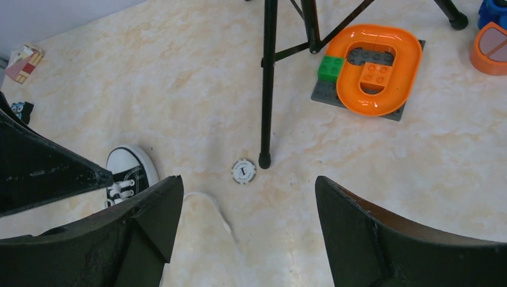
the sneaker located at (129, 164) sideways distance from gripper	Left by 20.3 centimetres
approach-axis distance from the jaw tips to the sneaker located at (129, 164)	17.3 centimetres
